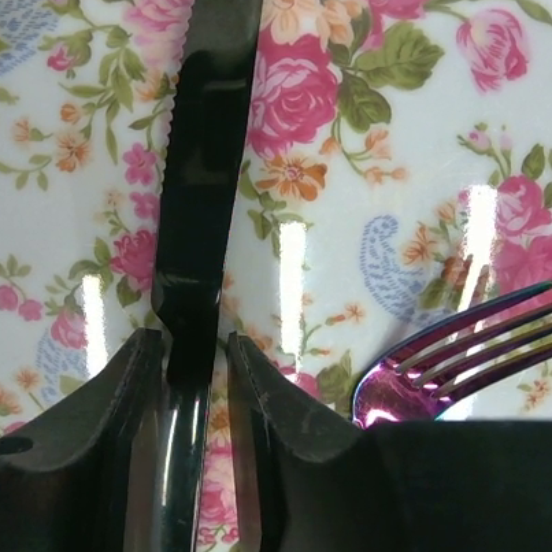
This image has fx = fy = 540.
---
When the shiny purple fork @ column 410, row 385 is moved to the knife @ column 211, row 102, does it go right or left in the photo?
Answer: left
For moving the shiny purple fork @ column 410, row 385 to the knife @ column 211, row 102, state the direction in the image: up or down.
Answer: up
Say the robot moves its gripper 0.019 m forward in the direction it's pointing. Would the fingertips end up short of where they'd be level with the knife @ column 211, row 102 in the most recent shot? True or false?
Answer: true
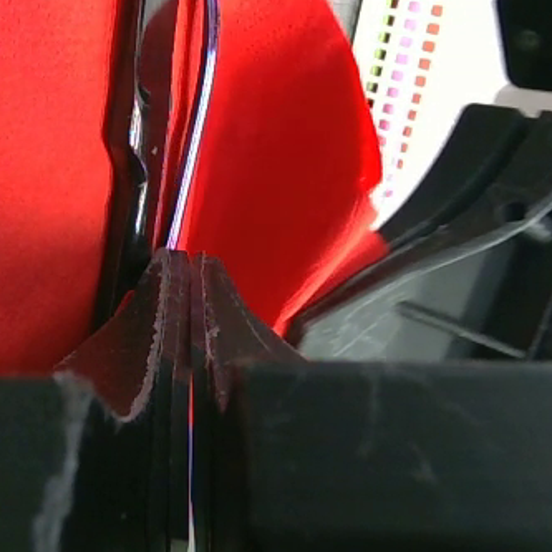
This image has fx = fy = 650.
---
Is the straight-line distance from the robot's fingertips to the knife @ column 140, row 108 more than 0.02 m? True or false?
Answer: true
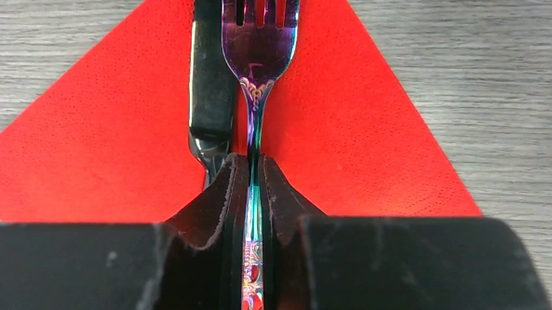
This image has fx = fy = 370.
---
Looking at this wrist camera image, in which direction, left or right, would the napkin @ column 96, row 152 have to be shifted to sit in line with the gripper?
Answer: right
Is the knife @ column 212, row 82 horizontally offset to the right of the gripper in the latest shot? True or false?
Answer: false
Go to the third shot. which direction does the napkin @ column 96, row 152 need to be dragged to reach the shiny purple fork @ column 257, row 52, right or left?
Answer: right
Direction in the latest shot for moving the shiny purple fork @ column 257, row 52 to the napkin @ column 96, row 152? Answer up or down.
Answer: down
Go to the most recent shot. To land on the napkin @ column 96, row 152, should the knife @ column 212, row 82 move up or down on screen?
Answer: down
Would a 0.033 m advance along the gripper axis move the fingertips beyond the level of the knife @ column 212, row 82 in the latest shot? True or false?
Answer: true
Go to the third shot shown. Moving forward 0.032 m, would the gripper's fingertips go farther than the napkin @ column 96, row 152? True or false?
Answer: true
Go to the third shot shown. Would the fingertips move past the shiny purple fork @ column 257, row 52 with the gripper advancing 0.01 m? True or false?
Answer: false
